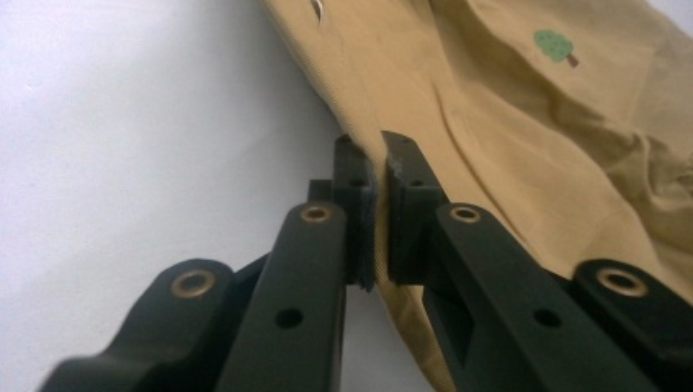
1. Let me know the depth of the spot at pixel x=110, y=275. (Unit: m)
Around 0.108 metres.
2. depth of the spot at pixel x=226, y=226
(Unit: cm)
Around 12.4 centimetres.
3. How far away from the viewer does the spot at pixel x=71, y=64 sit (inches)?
Roughly 5.2 inches.
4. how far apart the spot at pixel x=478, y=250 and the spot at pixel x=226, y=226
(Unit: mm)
They're about 87 millimetres apart.
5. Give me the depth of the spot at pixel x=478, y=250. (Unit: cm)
6.8 centimetres.
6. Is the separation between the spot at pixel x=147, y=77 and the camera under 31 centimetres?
Yes
